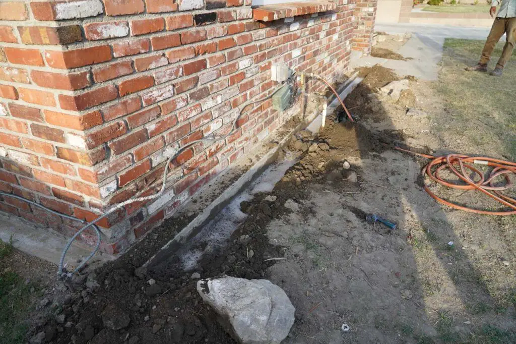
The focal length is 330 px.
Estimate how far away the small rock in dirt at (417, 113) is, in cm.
500.4
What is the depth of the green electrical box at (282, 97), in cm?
361.3
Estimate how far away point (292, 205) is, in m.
2.916
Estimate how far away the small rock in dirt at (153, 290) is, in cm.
192.9
